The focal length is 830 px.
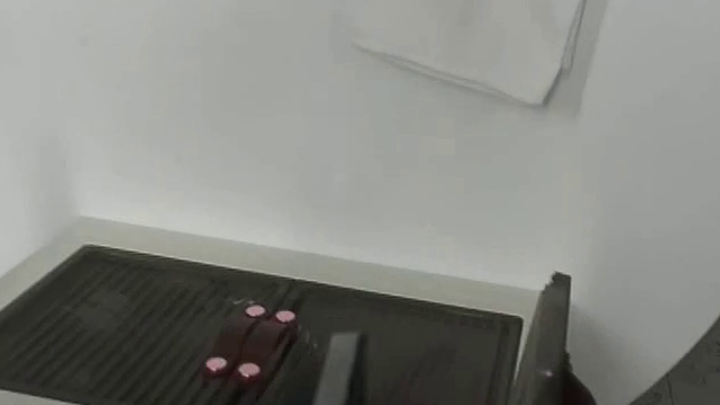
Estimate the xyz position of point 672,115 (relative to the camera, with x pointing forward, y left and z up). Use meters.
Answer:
(0.617, -0.237, 0.066)

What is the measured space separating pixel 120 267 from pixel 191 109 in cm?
15.3

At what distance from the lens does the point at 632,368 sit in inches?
28.11

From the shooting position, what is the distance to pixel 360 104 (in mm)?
689

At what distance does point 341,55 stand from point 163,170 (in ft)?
0.683

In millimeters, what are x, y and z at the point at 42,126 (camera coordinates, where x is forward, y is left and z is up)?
(790, 285, 66)

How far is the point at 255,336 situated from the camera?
2.123 feet

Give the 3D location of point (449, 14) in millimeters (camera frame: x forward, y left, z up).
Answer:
(623, -67, 139)

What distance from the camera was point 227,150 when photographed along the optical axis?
745mm

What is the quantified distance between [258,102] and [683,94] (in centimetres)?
34.2

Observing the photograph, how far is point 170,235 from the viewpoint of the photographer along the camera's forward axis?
0.798 metres

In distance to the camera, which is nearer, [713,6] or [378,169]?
[713,6]

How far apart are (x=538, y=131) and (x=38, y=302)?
0.428 metres

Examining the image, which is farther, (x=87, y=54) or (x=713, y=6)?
(x=87, y=54)

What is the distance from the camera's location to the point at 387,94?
678mm

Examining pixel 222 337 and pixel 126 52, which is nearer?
pixel 222 337

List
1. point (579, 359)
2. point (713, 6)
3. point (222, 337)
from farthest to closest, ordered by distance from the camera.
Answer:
point (579, 359)
point (222, 337)
point (713, 6)

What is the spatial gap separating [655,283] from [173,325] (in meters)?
0.397

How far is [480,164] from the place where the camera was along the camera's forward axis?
0.678 meters

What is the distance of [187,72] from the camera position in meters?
0.724

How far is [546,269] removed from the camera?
699 mm

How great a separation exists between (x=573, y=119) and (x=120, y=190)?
421 mm

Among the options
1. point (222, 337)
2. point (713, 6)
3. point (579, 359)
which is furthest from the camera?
point (579, 359)
